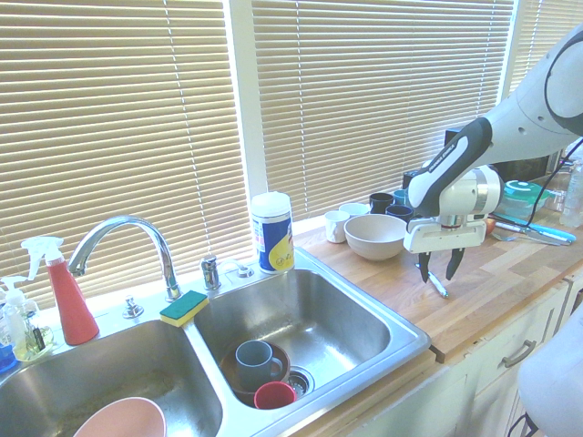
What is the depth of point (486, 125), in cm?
54.0
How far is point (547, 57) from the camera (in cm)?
44.4
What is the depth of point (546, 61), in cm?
44.5
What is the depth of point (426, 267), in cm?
88.4
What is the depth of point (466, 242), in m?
0.867
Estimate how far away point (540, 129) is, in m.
0.482
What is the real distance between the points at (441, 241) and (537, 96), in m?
0.448
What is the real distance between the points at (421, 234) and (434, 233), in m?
0.034
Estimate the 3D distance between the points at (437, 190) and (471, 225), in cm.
24.3
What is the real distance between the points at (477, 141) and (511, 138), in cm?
4.4
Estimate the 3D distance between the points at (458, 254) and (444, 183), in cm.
32.6
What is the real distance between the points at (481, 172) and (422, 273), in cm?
30.7
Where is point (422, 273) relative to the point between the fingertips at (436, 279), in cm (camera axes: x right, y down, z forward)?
-4.5, -1.9, -2.0
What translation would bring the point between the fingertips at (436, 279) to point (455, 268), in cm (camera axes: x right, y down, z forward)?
4.0, -3.3, -1.9
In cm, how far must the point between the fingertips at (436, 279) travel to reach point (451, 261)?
5.9
